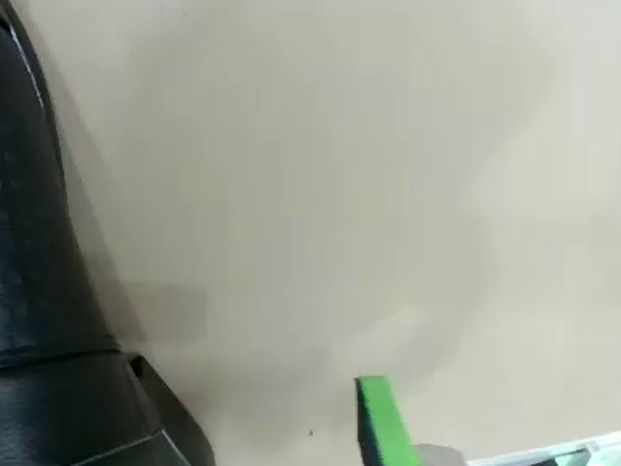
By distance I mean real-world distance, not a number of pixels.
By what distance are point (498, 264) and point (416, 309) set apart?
0.103 feet

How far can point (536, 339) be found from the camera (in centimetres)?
21.1

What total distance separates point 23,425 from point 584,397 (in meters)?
0.23

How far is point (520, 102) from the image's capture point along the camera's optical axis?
0.16m

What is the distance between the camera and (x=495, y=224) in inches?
7.11

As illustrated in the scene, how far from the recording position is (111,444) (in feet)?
0.36

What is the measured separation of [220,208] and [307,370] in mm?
70

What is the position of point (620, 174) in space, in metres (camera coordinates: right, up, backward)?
(0.105, 0.020, -0.179)

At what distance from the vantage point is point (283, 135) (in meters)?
0.16

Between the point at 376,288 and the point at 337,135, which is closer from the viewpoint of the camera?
the point at 337,135

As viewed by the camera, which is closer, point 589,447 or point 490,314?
point 490,314

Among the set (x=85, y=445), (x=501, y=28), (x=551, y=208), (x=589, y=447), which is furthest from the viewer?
(x=589, y=447)

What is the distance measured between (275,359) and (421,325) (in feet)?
0.17

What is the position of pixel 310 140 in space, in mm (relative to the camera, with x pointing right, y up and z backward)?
(0, 25, -158)

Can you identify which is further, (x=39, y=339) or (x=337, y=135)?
(x=337, y=135)

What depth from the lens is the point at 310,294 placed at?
18.4 cm

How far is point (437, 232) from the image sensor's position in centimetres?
17.9

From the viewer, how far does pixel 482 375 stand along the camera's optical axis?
0.21m

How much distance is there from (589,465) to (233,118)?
0.52 m

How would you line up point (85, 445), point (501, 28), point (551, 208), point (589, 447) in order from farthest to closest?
point (589, 447) > point (551, 208) > point (501, 28) > point (85, 445)

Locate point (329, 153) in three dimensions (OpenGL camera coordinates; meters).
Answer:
(0.006, 0.022, -0.161)

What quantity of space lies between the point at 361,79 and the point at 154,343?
0.347 feet

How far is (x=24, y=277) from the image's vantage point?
0.11 m
